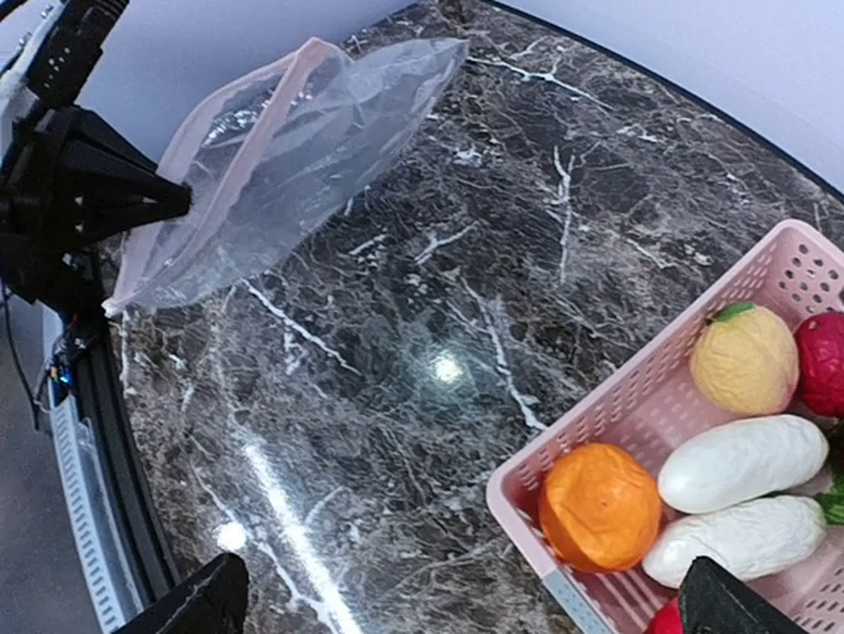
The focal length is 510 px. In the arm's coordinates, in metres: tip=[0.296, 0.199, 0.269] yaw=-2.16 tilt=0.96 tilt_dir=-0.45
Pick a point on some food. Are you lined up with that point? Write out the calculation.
Food: at (741, 463)
Spot straight below the gripper: (543, 588)
Gap right in the picture ≈ 0.125 m
Gap up in the picture ≈ 0.060 m
Picture right, in the arm's axes = (cos(yaw), sin(yaw)) = (cos(-2.16), sin(-2.16)) = (-0.556, -0.831)
Picture up, in the arm's axes = (-sin(yaw), cos(yaw)) = (0.831, -0.556)
Move = gap right * picture right + gap up * picture up = 0.125 * (-0.556, -0.831) + 0.060 * (0.831, -0.556) = (-0.020, -0.137) m
New position = tip + move = (0.296, 0.199) + (-0.020, -0.137) = (0.276, 0.062) m
Distance to move = sqrt((-0.020)^2 + (-0.137)^2) = 0.138 m
Lined up (within 0.02 m)? 0.138 >= 0.02, so no
